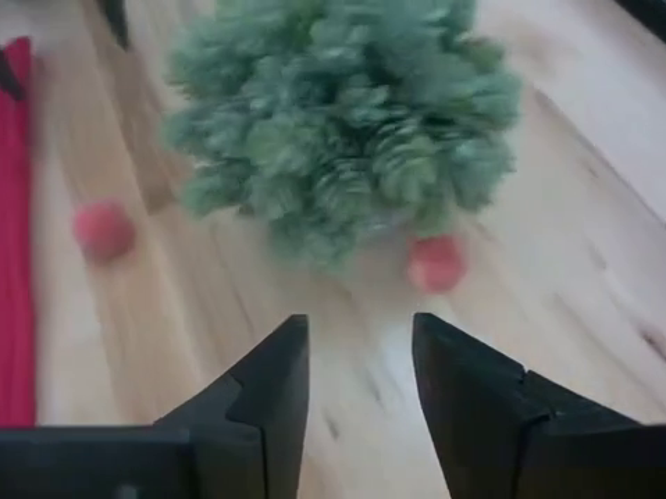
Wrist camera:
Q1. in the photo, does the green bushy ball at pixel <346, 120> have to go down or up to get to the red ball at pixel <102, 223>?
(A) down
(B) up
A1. A

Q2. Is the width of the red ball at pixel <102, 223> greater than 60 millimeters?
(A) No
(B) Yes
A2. A

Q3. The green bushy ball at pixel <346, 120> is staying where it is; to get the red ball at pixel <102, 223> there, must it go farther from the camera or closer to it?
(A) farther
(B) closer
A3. B

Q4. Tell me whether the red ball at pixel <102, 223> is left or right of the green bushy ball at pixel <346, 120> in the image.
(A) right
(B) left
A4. B

